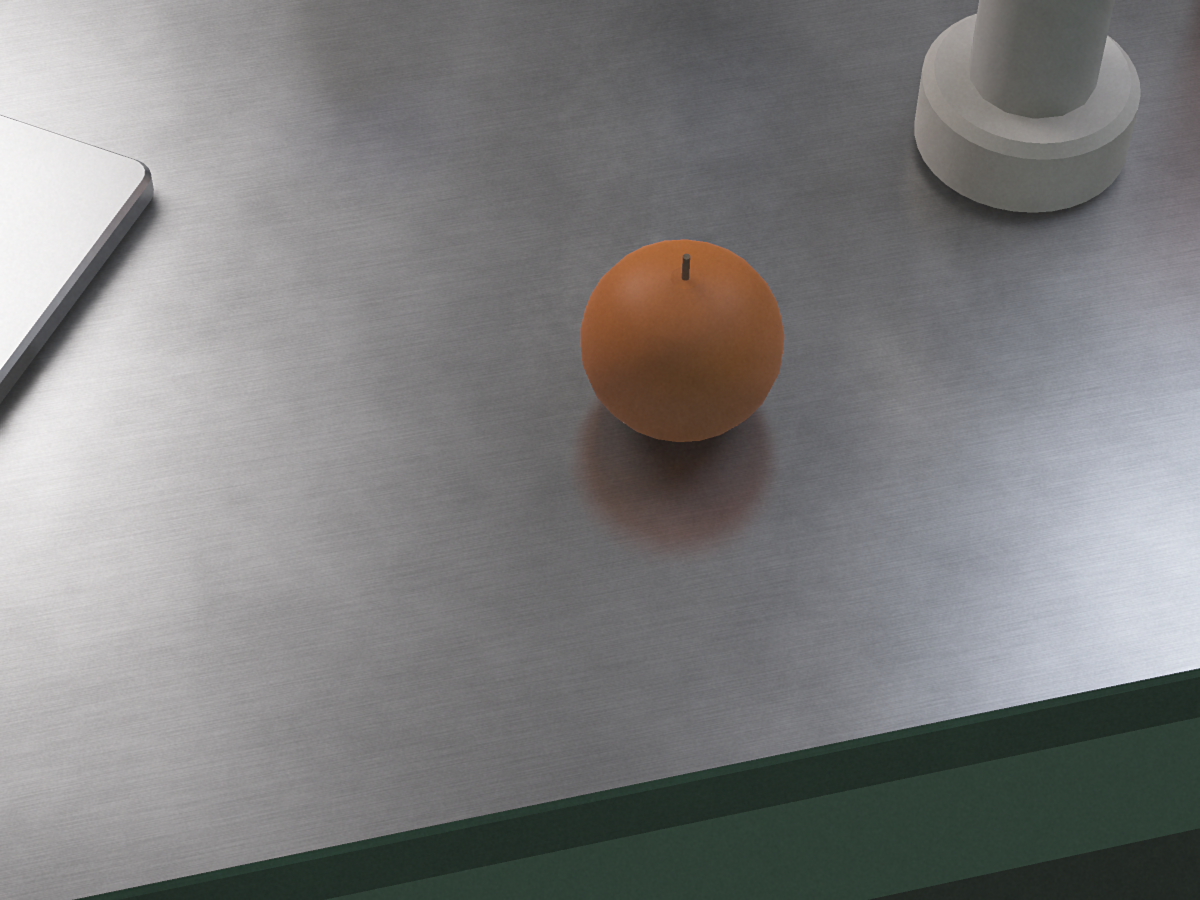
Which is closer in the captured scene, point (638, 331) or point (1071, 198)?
point (638, 331)

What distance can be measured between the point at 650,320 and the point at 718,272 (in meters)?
0.029

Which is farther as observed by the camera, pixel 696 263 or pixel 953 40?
pixel 953 40

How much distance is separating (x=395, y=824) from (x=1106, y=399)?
0.945 feet

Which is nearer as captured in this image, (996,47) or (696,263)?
(696,263)

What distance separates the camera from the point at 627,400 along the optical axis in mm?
858

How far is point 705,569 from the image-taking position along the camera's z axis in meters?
0.859

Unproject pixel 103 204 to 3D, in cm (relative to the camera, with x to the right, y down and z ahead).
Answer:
(-17.6, -8.7, 94.0)

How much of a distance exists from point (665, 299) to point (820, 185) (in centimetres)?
13.9

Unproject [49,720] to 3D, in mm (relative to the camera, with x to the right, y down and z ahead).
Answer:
(-170, 84, 821)

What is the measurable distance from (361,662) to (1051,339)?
0.269m

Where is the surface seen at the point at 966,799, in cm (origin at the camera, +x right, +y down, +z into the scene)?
(6.0, 5.7, 43.4)

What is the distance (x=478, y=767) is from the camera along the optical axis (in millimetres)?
812

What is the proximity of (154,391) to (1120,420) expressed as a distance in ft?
1.077

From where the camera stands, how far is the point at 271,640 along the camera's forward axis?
33.08 inches

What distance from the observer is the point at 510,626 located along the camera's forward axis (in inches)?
33.25

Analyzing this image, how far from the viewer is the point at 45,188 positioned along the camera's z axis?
0.945 meters

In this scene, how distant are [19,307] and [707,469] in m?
0.243

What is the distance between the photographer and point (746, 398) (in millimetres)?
860

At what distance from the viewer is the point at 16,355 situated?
89.8 centimetres

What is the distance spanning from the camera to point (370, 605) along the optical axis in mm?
849
